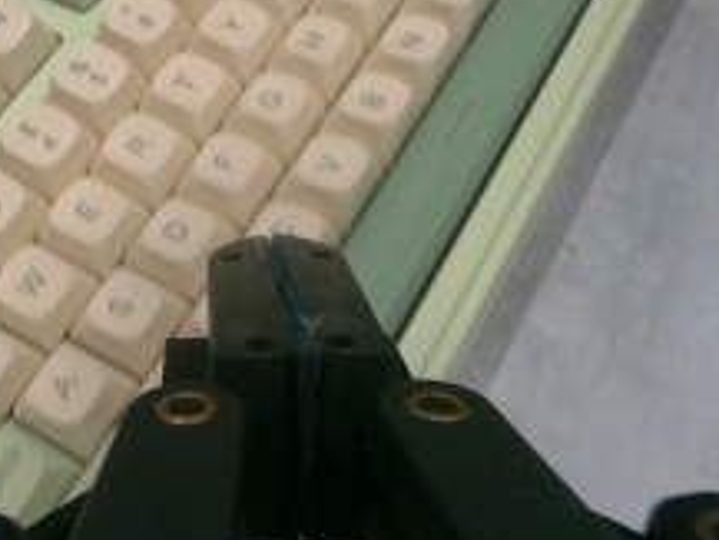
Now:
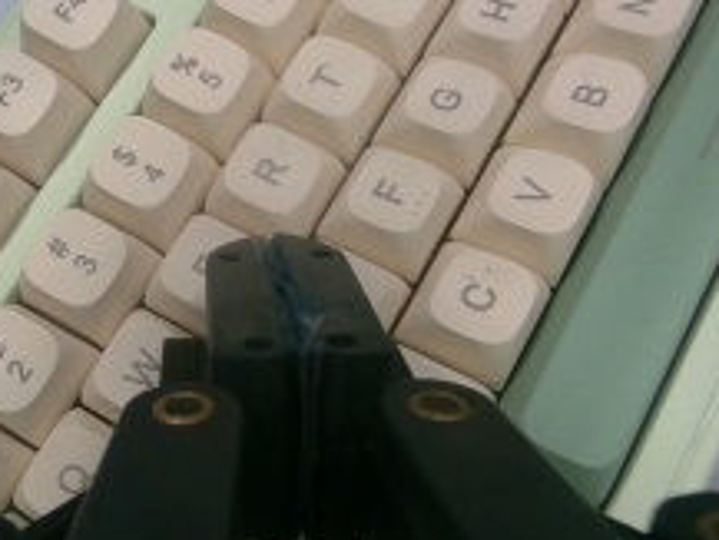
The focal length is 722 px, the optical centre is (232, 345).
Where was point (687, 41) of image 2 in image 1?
[452, 71]
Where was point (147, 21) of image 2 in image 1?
[55, 38]
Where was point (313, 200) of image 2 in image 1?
[169, 168]
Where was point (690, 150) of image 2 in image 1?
[439, 139]
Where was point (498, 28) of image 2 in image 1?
[312, 53]
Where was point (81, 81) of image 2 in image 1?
[0, 78]
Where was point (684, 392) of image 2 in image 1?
[430, 308]
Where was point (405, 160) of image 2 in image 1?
[239, 140]
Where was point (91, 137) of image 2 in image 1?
[5, 119]
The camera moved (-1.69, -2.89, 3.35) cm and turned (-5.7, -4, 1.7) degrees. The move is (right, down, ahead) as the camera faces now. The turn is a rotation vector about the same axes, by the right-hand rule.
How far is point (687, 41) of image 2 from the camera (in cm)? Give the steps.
In image 1: (452, 71)
Lens distortion: small
Corrected for the turn = (452, 71) rotated by (5.7, 4, -1.7) degrees = (510, -31)
Disparity in x = 510 − 687 = -177 px
Pixels from centre = 510 − 232 = 278 px
Depth = (focal length × move right − pixels from centre × move ahead) / disparity = (722 × (-1.69) − 278 × 3.35) / (-177) = (-1220.18 − 931.3) / (-177) = -2151.48 / (-177) = 12.2 cm
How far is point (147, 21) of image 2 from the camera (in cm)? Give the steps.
In image 1: (55, 38)
Lens distortion: small
Corrected for the turn = (55, 38) rotated by (5.7, 4, -1.7) degrees = (90, -40)
Disparity in y = -40 − 21 = -61 px
Pixels from centre = -40 − 345 = -385 px
Depth = (focal length × move down − pixels from centre × move ahead) / disparity = (722 × (-2.89) − (-385) × 3.35) / (-61) = (-2086.58 − (-1289.75)) / (-61) = -796.83 / (-61) = 13.1 cm
